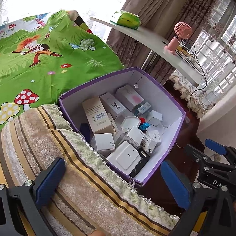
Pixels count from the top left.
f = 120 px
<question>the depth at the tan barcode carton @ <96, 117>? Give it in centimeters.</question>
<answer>28.7</answer>
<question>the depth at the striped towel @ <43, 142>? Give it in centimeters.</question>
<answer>10.3</answer>
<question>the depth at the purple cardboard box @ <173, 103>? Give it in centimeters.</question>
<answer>37.2</answer>
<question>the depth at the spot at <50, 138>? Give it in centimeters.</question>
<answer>11.2</answer>
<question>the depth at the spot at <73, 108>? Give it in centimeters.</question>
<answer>28.9</answer>
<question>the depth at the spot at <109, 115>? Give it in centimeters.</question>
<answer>35.2</answer>
